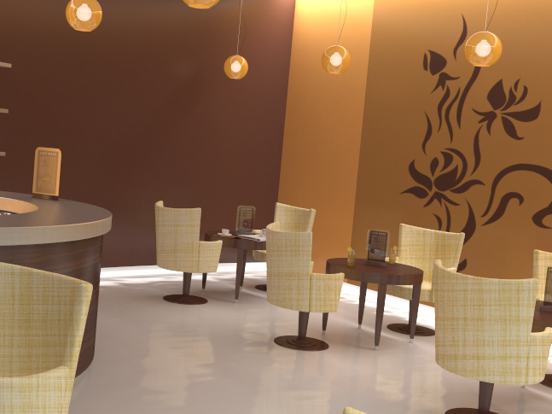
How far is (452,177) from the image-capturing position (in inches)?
326

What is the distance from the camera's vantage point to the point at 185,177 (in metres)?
9.60

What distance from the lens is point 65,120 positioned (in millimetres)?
8217

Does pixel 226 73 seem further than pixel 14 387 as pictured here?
Yes

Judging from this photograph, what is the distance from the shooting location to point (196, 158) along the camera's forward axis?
31.8 feet

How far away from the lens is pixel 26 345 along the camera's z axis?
3445 millimetres

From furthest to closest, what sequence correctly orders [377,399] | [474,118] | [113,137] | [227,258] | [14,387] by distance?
[227,258]
[113,137]
[474,118]
[377,399]
[14,387]

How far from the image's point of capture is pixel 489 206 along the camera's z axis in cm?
791

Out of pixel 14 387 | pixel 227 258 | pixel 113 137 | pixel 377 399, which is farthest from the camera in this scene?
pixel 227 258

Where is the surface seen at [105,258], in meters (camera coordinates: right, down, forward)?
(-2.03, 0.61, 8.88)

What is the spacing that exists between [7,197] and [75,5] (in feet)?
5.36

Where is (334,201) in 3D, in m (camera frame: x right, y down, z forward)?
(0.74, -0.08, 9.71)

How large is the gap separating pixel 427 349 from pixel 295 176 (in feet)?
13.1

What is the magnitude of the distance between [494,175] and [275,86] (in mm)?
3607

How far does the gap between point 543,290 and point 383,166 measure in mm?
3786

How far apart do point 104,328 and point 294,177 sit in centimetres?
450

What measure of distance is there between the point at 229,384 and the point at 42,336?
6.86ft

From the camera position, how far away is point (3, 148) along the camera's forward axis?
758 centimetres

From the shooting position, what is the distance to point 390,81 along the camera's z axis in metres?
9.02

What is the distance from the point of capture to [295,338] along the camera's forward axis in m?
6.67

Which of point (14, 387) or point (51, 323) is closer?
point (14, 387)

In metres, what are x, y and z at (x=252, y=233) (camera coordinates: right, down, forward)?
(-0.27, 0.30, 8.53)

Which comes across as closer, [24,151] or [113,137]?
[24,151]
